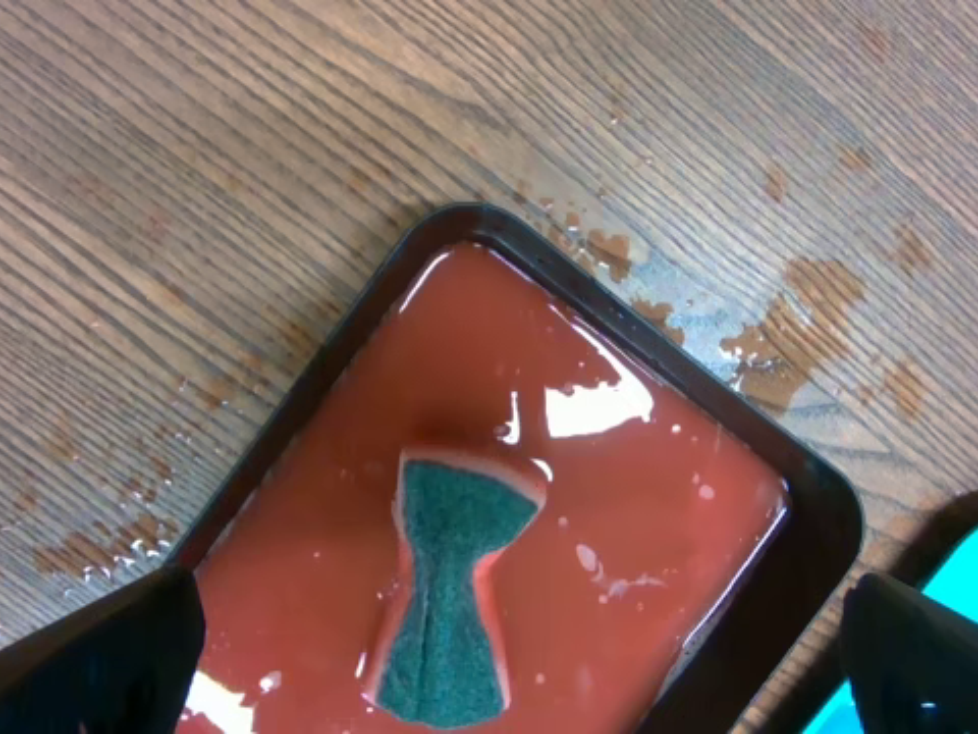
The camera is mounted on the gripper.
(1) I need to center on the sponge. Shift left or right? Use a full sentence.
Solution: To center on the sponge, the arm must translate left.
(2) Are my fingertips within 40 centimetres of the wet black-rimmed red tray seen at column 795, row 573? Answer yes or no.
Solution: Yes.
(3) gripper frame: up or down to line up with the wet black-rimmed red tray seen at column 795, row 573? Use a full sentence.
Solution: In the end effector's frame, the vertical direction toward the wet black-rimmed red tray seen at column 795, row 573 is down.
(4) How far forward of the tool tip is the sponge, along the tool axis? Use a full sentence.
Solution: The axial distance from the jaws to the sponge is 10.9 centimetres.
